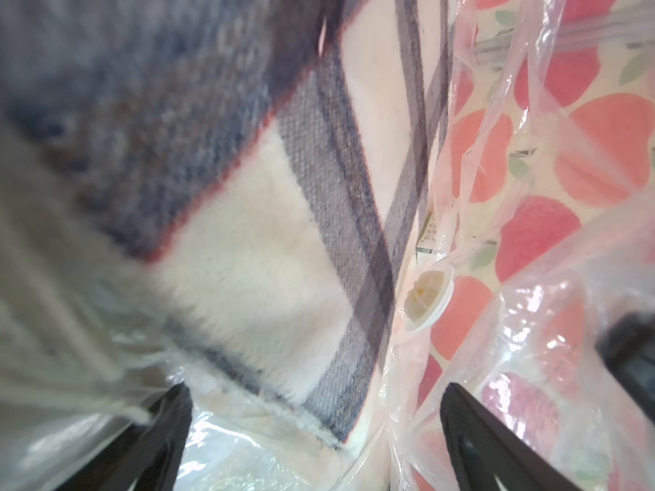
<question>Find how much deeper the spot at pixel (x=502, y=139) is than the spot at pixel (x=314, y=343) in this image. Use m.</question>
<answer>0.487</answer>
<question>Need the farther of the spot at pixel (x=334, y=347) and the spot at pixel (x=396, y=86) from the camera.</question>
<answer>spot at pixel (x=396, y=86)</answer>
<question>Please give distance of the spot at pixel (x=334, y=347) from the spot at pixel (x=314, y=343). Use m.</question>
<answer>0.015</answer>
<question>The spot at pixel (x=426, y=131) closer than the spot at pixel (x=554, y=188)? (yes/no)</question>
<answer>Yes.</answer>
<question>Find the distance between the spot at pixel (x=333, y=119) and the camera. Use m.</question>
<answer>0.082</answer>
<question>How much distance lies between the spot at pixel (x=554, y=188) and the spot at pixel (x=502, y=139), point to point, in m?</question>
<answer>0.132</answer>
